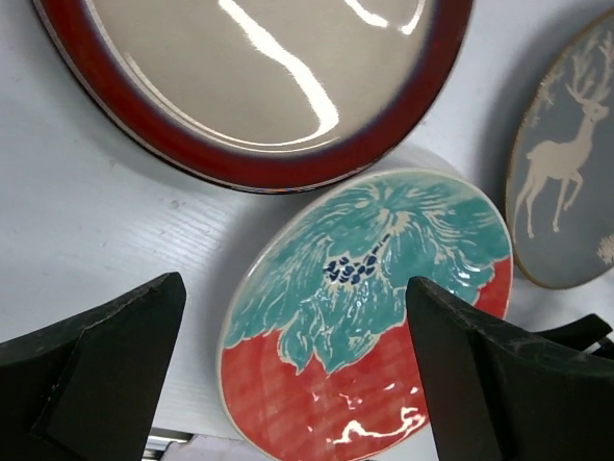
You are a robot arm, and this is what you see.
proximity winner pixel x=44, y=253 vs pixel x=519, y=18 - Pixel x=44, y=253.
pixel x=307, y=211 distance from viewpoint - 206 millimeters.
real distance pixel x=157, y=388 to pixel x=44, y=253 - 107 millimeters.
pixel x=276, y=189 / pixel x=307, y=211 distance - 19 millimeters.
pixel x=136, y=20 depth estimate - 174 millimeters.
